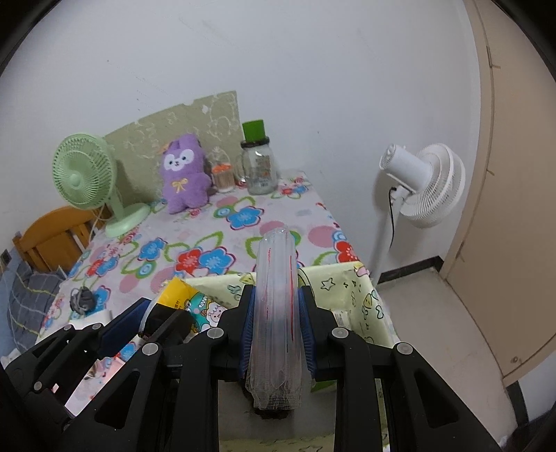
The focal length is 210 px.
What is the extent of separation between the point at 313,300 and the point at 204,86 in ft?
2.07

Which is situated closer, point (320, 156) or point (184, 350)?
point (184, 350)

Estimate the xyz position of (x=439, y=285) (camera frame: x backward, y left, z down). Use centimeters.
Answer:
(-101.2, -99.7, 28.9)

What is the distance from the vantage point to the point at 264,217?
451 millimetres

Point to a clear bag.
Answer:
(276,313)

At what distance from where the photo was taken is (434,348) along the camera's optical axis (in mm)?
732

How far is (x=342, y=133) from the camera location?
60.4 cm

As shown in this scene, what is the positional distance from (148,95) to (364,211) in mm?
861

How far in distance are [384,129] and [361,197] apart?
27.2 cm

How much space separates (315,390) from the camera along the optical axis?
159 mm

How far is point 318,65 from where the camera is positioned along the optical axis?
467mm

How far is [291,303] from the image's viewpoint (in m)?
0.11

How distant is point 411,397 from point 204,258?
1.219ft

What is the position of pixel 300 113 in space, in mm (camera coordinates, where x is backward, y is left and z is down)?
(-558, -73, -370)

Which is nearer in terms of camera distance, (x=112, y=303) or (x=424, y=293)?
(x=112, y=303)

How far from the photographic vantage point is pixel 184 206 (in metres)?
0.53

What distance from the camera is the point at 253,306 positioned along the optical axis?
0.342 feet

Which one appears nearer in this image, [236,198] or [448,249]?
[236,198]
